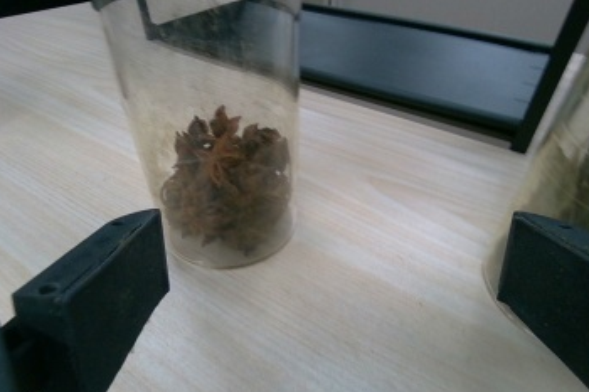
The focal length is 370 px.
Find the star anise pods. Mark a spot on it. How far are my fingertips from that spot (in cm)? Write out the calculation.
Where the fingertips would meet: at (326, 220), depth ≈ 11.2 cm
Star anise pods: at (229, 185), depth ≈ 13.6 cm
Ahead = object depth - fingertip depth = 13.6 - 11.2 = 2.4 cm
Right of the fingertips ≈ -3.4 cm
Down from the fingertips ≈ -1.1 cm
Distance = √(ahead² + right² + down²) = √(2.4² + (-3.4)² + (-1.1)²) = 4.3 cm
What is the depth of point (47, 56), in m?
0.359
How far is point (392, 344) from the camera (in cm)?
13.4
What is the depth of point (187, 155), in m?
0.127
